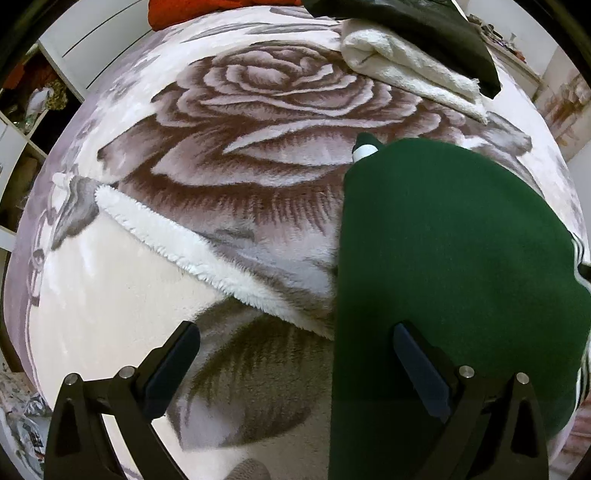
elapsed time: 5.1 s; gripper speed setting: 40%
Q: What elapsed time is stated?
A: 5.1 s
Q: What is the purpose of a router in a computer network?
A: A router forwards data between networks, such as between a home network and the internet.
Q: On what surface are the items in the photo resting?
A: The items are resting on a bed covered with a floral blanket.
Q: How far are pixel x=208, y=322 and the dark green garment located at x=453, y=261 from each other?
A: 178 millimeters.
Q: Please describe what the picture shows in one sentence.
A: The picture shows two dark gripper jaws above a blanket with a large flower pattern, on which lie a dark green garment and other folded fabric items.
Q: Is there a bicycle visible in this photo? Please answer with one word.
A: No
